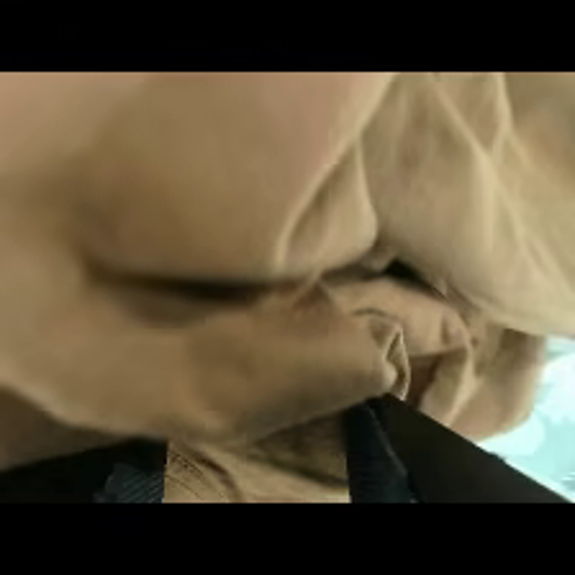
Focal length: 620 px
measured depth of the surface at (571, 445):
0.382 m
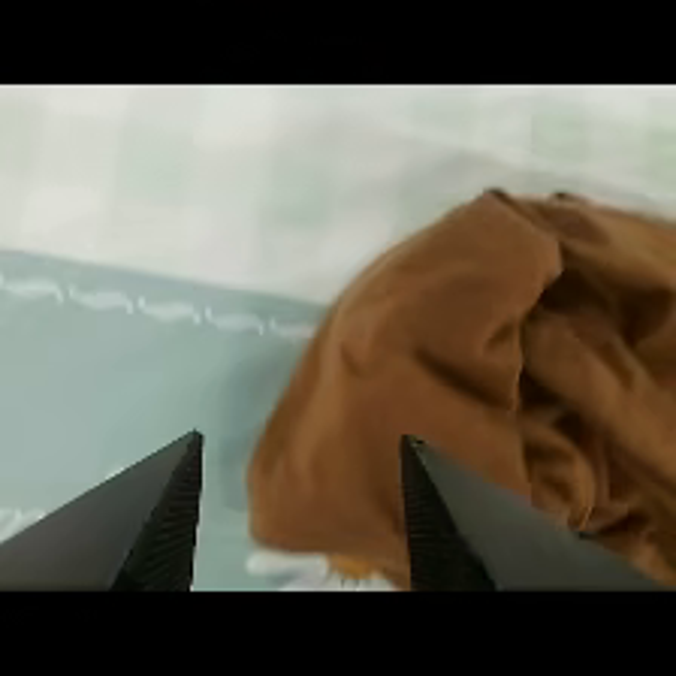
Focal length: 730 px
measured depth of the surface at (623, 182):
0.455 m
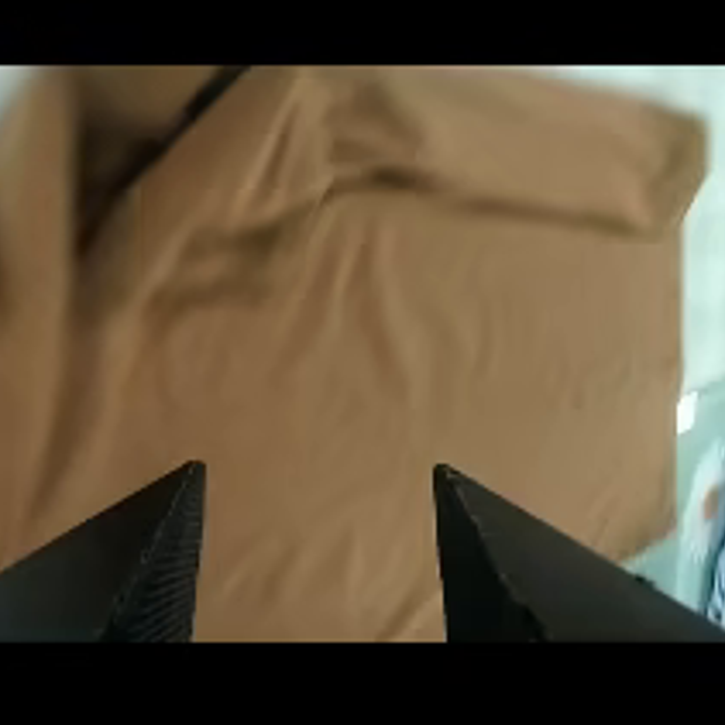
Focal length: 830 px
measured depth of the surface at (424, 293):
0.444 m
